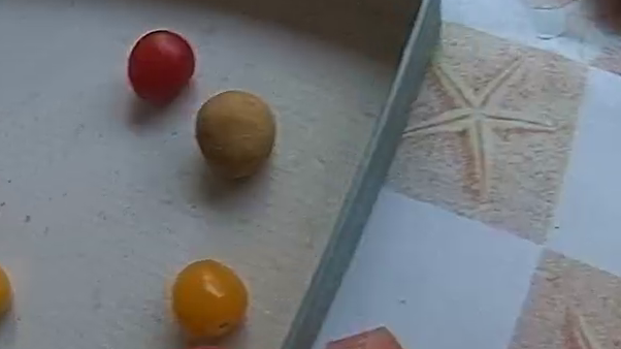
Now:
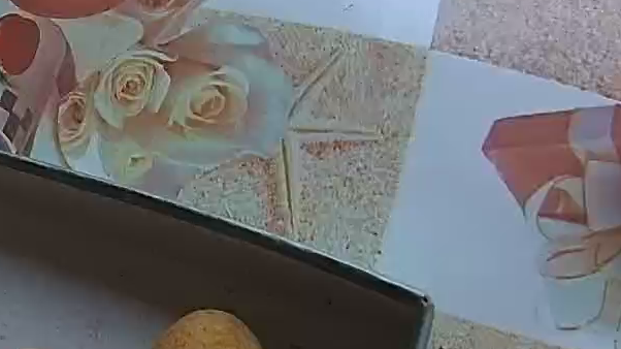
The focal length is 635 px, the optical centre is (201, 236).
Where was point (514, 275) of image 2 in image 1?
[503, 4]
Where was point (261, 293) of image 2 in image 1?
[331, 3]
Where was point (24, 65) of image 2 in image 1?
out of view
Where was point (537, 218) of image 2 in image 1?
out of view
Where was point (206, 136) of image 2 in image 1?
out of view
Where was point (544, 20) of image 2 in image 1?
out of view
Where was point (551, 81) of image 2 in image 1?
out of view
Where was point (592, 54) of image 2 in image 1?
out of view
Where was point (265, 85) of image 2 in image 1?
out of view
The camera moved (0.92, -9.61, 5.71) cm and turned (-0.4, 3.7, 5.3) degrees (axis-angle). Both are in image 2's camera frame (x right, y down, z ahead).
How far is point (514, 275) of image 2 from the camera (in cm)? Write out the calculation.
In image 1: (503, 4)
Lens distortion: too large to triangulate
Depth by eye ≈ 13.3 cm
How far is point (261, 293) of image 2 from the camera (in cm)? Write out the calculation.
In image 1: (331, 3)
Lens distortion: too large to triangulate
Depth by eye ≈ 14.5 cm
